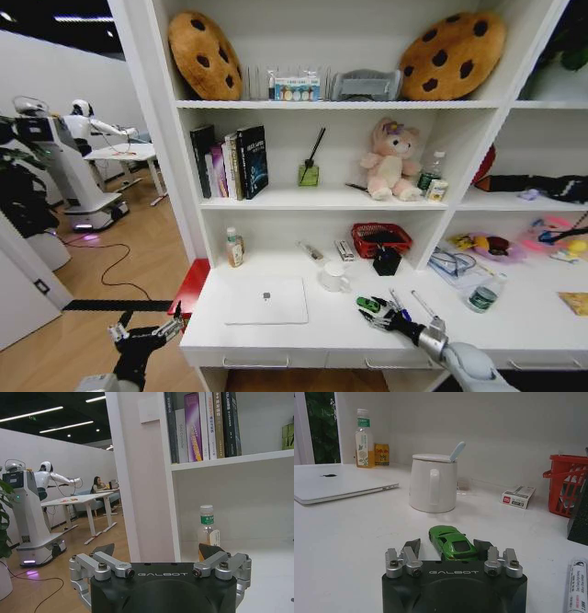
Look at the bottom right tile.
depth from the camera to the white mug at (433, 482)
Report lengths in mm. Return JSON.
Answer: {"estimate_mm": 278}
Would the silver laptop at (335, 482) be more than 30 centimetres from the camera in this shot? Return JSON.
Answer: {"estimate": true}
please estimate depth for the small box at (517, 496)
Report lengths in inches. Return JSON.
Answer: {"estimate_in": 16}
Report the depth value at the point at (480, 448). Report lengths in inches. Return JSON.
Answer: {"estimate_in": 24}
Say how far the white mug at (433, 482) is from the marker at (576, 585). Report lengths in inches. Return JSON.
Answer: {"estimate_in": 8}
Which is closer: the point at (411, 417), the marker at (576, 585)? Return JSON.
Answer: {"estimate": "marker at (576, 585)"}
